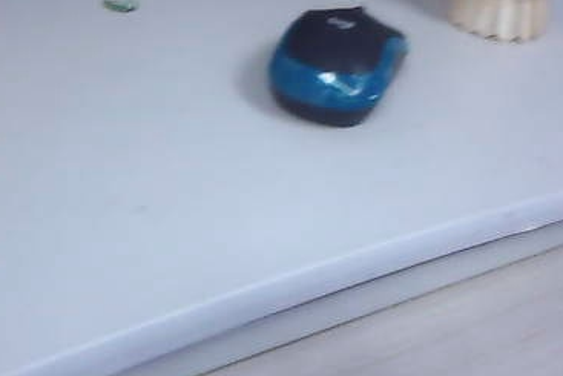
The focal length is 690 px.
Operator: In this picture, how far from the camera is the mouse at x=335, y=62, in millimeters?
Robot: 305 millimeters
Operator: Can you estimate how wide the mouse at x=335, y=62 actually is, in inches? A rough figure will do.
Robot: 2 inches
